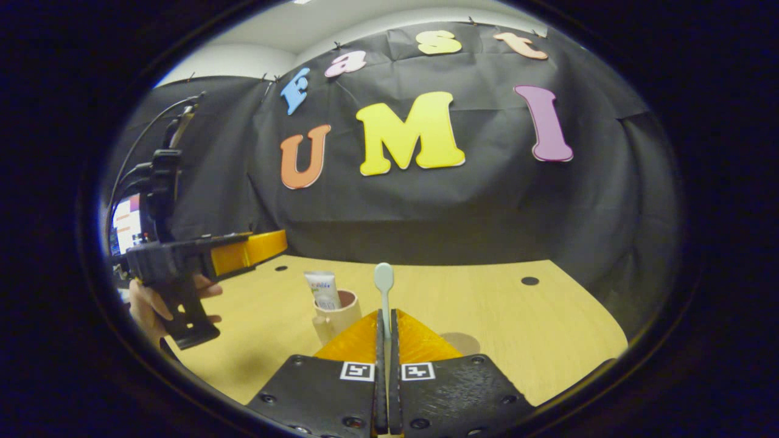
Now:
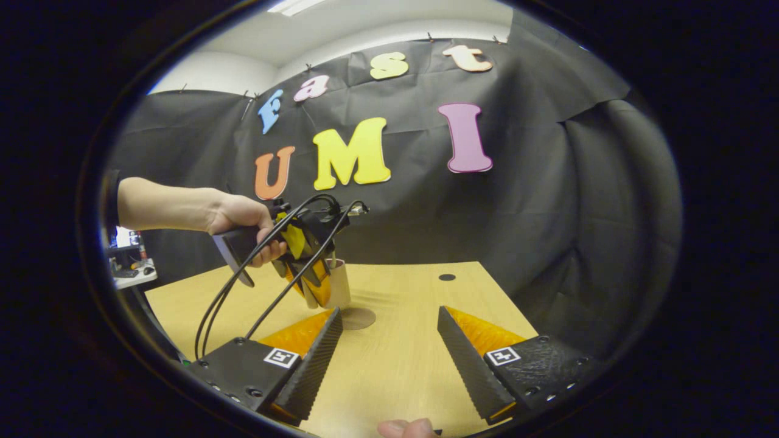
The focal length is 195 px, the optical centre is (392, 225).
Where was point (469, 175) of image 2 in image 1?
[550, 165]
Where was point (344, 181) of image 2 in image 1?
[403, 164]
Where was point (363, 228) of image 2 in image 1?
[428, 223]
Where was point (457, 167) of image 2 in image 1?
[542, 154]
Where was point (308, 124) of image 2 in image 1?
[347, 100]
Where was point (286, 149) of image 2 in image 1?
[319, 129]
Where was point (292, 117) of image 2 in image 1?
[324, 94]
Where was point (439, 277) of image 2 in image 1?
[522, 281]
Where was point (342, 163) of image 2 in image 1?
[399, 142]
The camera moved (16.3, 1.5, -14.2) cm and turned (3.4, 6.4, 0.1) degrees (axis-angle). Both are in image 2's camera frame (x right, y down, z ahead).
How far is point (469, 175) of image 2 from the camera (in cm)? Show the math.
Same point in image 1: (550, 165)
Lens distortion: too large to triangulate
Depth ~ 62.4 cm
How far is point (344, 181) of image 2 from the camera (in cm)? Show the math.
Same point in image 1: (403, 164)
Lens distortion: too large to triangulate
Depth ~ 76.1 cm
